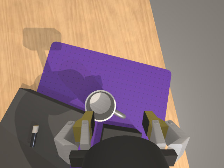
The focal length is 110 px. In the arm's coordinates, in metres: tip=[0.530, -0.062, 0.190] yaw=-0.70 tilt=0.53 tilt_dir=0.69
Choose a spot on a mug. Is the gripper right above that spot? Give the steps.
Mug: at (102, 105)
Where the gripper would land: (108, 105)
Error right in the picture ≈ -0.016 m
Error up in the picture ≈ -0.001 m
Picture right, in the arm's axes = (cos(yaw), sin(yaw)) = (cos(-0.70), sin(-0.70)) = (0.765, -0.644)
Picture up, in the arm's axes = (-sin(yaw), cos(yaw)) = (0.644, 0.765)
Move = error right × picture right + error up × picture up = -0.016 × (0.765, -0.644) + (-0.001) × (0.644, 0.765) = (-0.013, 0.010) m
Target = tip + move = (0.530, -0.062) + (-0.013, 0.010) = (0.517, -0.052) m
Distance to move = √((-0.013)² + 0.010²) = 0.016 m
Lined up (within 0.02 m)? 0.016 < 0.02, so yes
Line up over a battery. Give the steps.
Battery: at (34, 136)
Where the gripper would land: (108, 105)
Error right in the picture ≈ -0.165 m
Error up in the picture ≈ -0.060 m
Picture right, in the arm's axes = (cos(yaw), sin(yaw)) = (cos(-0.70), sin(-0.70)) = (0.765, -0.644)
Picture up, in the arm's axes = (-sin(yaw), cos(yaw)) = (0.644, 0.765)
Move = error right × picture right + error up × picture up = -0.165 × (0.765, -0.644) + (-0.060) × (0.644, 0.765) = (-0.165, 0.060) m
Target = tip + move = (0.530, -0.062) + (-0.165, 0.060) = (0.365, -0.002) m
Distance to move = √((-0.165)² + 0.060²) = 0.176 m
Lined up already (within 0.02 m)? 0.176 ≥ 0.02, so no
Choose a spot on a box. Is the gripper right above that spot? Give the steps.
Box: at (21, 128)
Where the gripper would land: (108, 105)
Error right in the picture ≈ -0.199 m
Error up in the picture ≈ -0.045 m
Picture right, in the arm's axes = (cos(yaw), sin(yaw)) = (cos(-0.70), sin(-0.70)) = (0.765, -0.644)
Picture up, in the arm's axes = (-sin(yaw), cos(yaw)) = (0.644, 0.765)
Move = error right × picture right + error up × picture up = -0.199 × (0.765, -0.644) + (-0.045) × (0.644, 0.765) = (-0.181, 0.094) m
Target = tip + move = (0.530, -0.062) + (-0.181, 0.094) = (0.349, 0.032) m
Distance to move = √((-0.181)² + 0.094²) = 0.204 m
Lined up (within 0.02 m)? 0.204 ≥ 0.02, so no
